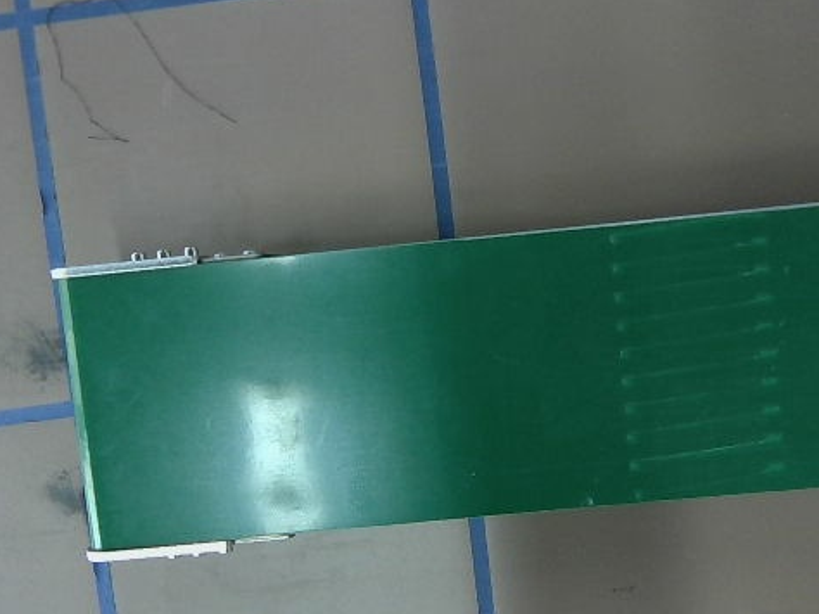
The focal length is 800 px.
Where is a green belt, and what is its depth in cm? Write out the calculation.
Pixel: (792, 346)
Edge pixels: (521, 235), (548, 508)
Size in pixels = √((548 − 521)² + (508 − 235)²) = 274 px
Actual size ≈ 15.0 cm
Depth = focal length × actual size / size in pixels = 800 × 15.0 / 274 = 43.8 cm
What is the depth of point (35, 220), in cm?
49.7
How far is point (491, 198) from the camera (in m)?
0.490
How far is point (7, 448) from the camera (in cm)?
50.8
